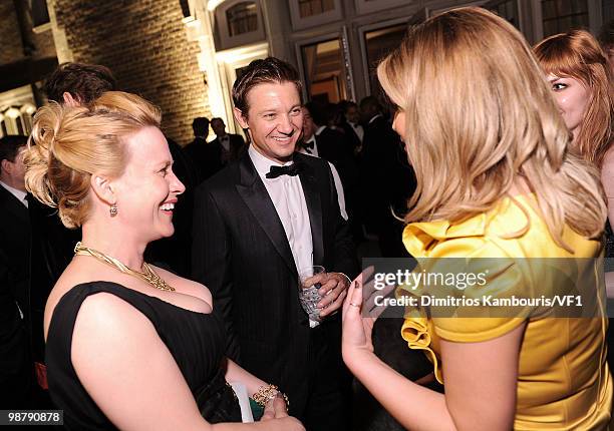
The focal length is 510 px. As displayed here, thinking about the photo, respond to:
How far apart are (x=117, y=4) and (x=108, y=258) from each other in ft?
31.5

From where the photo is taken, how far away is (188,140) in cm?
955

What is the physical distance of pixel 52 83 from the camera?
228cm

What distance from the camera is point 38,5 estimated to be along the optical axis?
444 inches

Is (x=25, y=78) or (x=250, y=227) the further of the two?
(x=25, y=78)

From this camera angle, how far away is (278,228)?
2.07 meters

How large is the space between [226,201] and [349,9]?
6892mm

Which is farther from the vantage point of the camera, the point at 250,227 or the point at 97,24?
the point at 97,24

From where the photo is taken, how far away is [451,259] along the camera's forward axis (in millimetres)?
975

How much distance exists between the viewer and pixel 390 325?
2297 mm

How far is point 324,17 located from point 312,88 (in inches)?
64.1

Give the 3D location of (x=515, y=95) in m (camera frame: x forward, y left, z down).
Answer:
(0.99, -0.40, -0.23)

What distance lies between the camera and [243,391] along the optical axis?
152 centimetres

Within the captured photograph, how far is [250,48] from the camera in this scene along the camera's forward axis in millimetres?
8797

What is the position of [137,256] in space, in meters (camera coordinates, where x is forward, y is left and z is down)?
(1.43, 0.47, 0.11)

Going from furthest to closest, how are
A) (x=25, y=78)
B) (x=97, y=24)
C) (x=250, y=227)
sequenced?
(x=25, y=78) → (x=97, y=24) → (x=250, y=227)

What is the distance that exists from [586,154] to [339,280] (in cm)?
116

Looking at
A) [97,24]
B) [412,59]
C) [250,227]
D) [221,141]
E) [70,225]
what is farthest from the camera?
[97,24]

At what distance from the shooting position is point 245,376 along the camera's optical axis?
1.67 m

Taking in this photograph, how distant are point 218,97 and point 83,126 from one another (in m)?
8.06

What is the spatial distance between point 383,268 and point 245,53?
8077mm

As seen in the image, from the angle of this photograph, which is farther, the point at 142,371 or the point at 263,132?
the point at 263,132

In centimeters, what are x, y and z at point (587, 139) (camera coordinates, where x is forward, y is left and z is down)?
(209, -115, -31)
